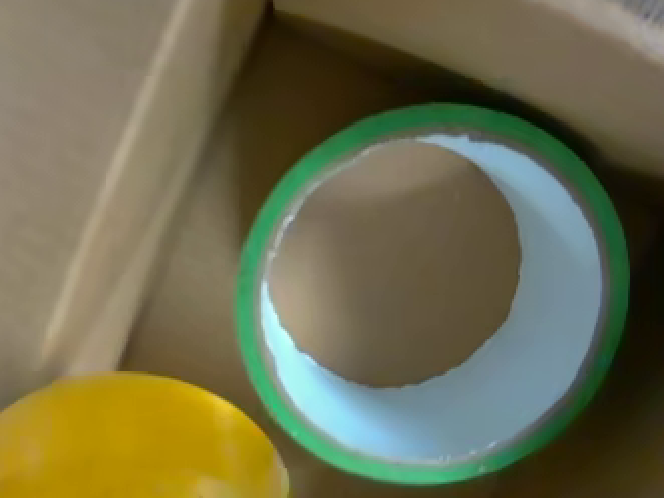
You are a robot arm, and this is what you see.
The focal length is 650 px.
Looking at the picture, what's the actual width of the bright green tape roll near (442, 428)? No need to be exact. Answer: 0.09 m
Distance of the bright green tape roll near (442, 428) from the lens? No need to be exact. Answer: 0.18 m
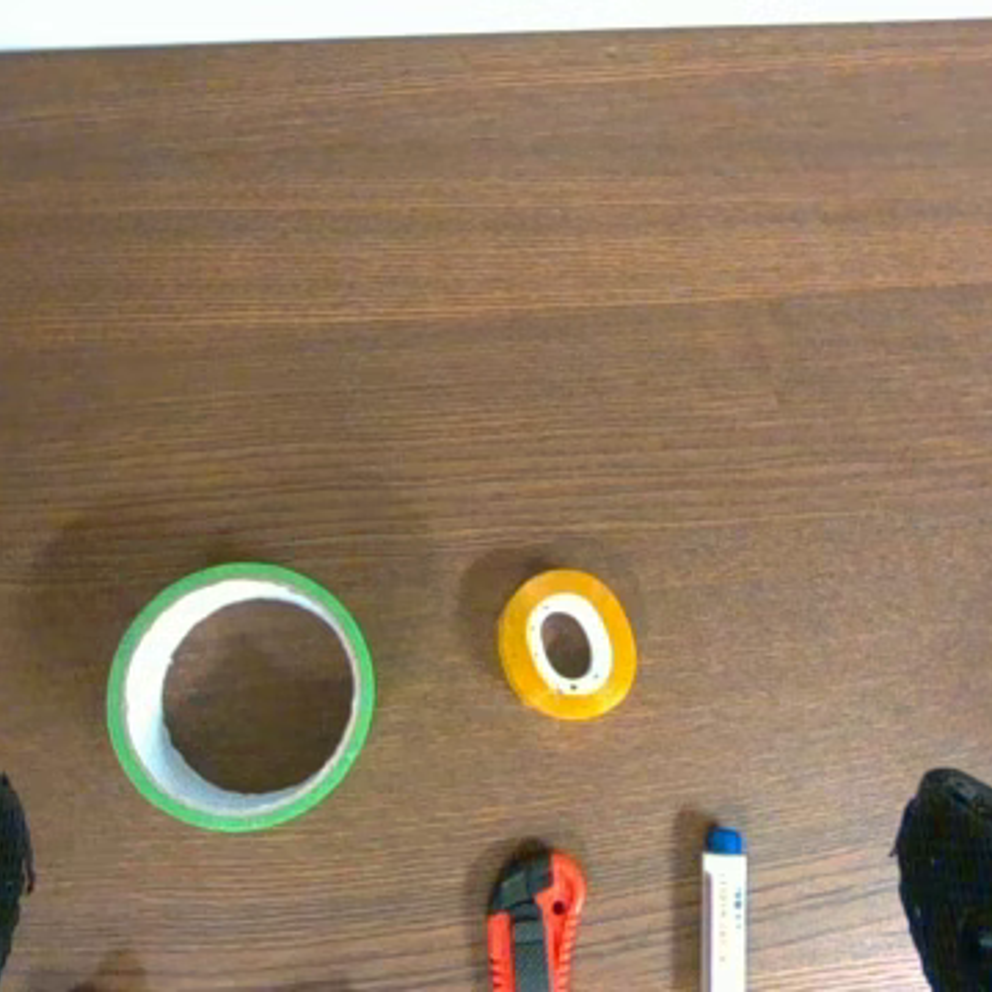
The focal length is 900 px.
Looking at the picture, what's the actual width of the green tape? No need to be exact. Answer: 0.09 m
Distance of the green tape from the lens? No need to be exact. Answer: 0.32 m
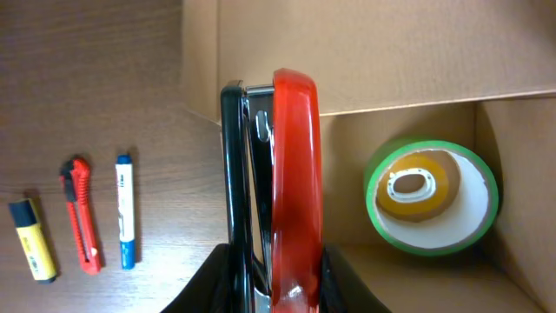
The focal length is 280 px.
Distance of the yellow tape roll near (418, 211) from the lens? No need to be exact. Answer: 0.25 m
